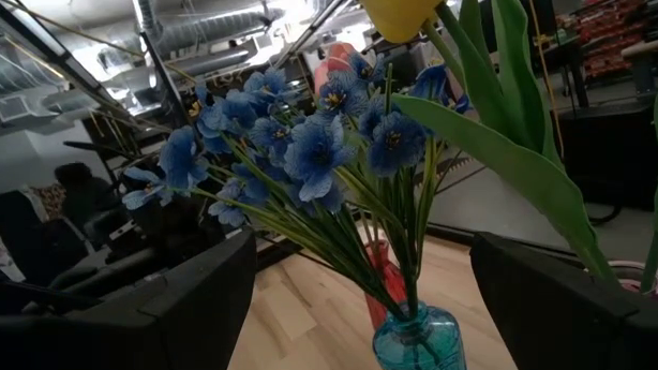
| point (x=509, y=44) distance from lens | 13.5 centimeters |
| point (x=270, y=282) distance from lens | 66.9 centimeters |
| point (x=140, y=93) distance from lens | 471.9 centimeters |
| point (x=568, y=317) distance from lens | 7.0 centimeters |
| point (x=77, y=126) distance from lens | 494.6 centimeters |
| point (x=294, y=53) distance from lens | 559.2 centimeters |
